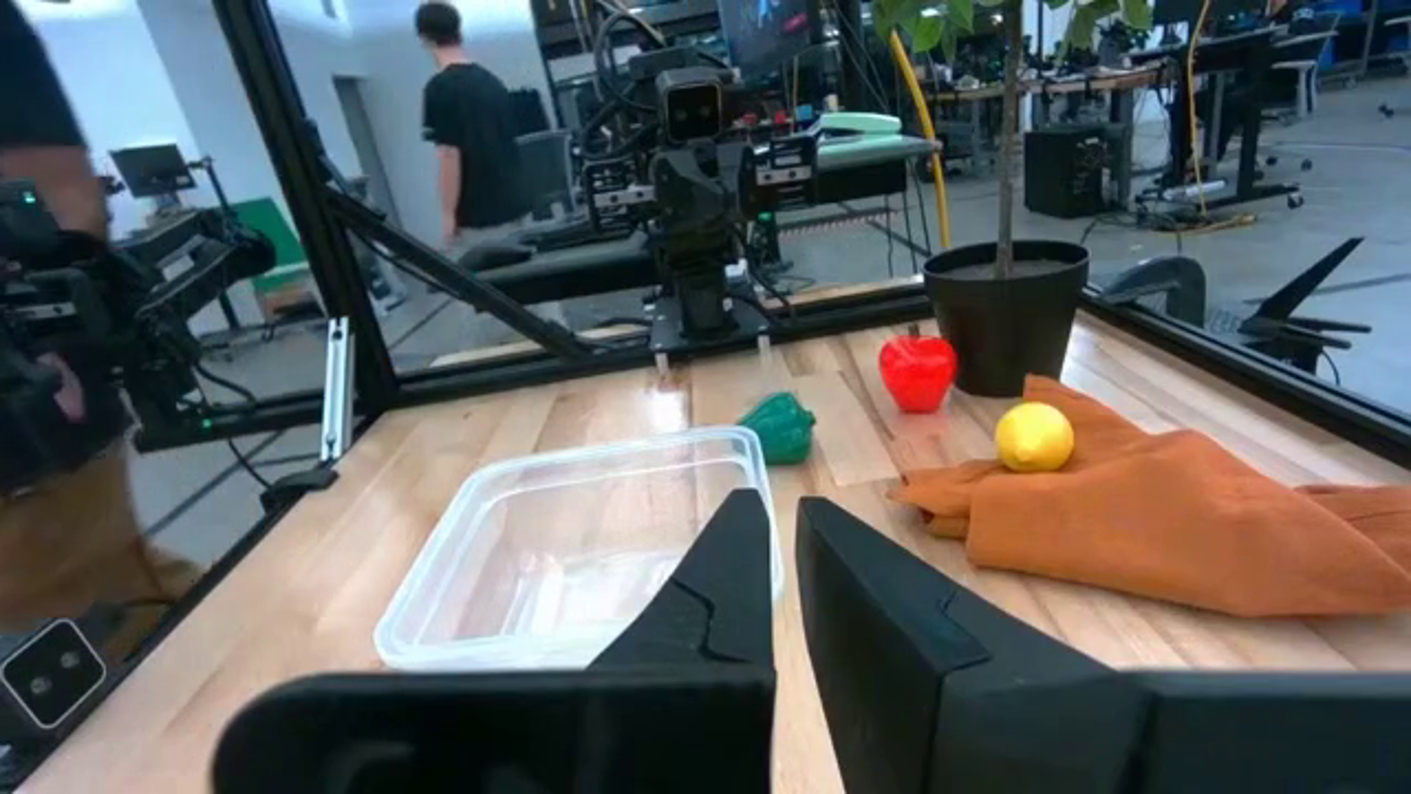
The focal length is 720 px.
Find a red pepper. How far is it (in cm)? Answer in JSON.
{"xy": [918, 356], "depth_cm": 52.8}
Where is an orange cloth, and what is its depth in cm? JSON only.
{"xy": [1158, 521], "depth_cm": 33.0}
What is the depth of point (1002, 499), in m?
0.372
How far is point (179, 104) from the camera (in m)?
3.622
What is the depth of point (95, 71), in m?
3.427
